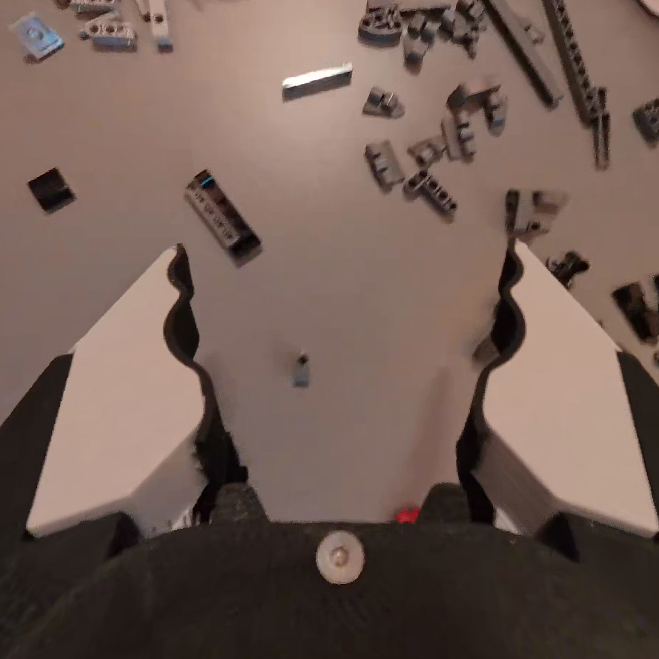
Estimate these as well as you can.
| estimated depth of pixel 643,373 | 80 mm |
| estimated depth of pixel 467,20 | 214 mm |
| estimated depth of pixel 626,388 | 77 mm |
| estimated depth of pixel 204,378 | 82 mm |
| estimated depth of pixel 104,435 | 72 mm |
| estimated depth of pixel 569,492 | 63 mm |
